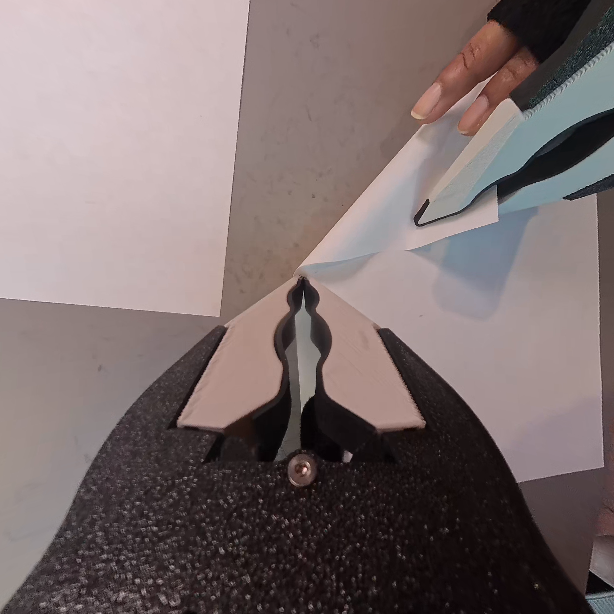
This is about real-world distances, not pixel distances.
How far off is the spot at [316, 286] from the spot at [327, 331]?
~32 mm
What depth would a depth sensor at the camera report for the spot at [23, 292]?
~133 mm
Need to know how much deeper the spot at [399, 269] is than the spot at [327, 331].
~66 mm
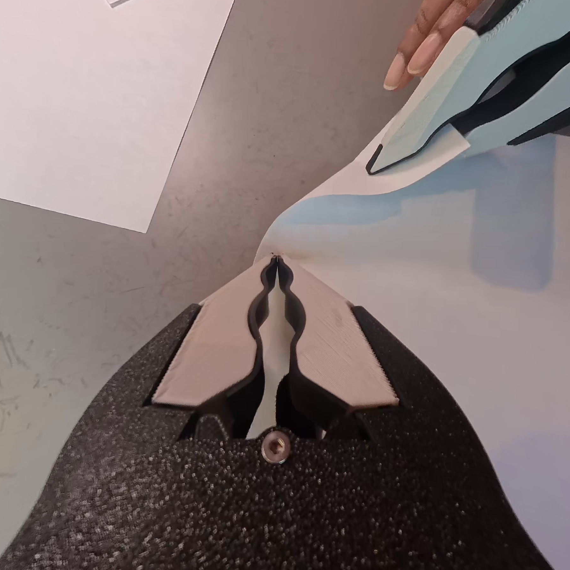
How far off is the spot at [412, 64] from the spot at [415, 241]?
~90 mm
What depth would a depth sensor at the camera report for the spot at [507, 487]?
~134 mm
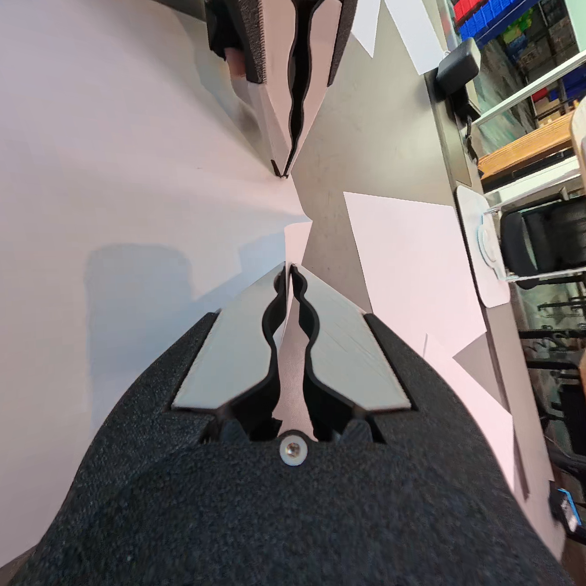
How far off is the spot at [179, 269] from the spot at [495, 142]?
~5137 mm
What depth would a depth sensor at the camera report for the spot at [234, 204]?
~178 mm
